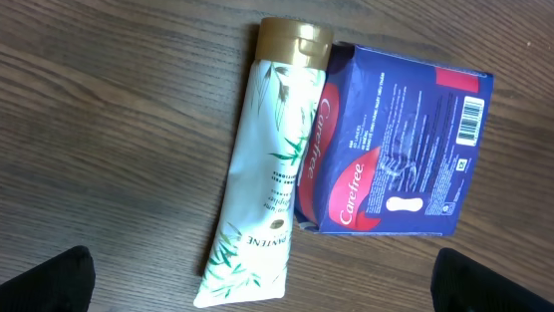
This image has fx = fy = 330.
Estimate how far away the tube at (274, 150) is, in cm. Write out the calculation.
Real size ≈ 20.0 cm
Opposite edges: (238, 301), (305, 23)
Apparent size = √((305 − 238)² + (301 − 23)²) = 286 px
Depth = focal length × real size / apparent size = 330 × 20.0 / 286 = 23.1 cm
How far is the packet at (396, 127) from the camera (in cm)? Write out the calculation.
Real size ≈ 11.8 cm
Opposite edges: (373, 234), (411, 59)
Apparent size = √((411 − 373)² + (234 − 59)²) = 179 px
Depth = focal length × real size / apparent size = 330 × 11.8 / 179 = 21.8 cm
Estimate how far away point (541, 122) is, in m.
0.31
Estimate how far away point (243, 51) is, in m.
0.23
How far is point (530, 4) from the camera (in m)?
0.28
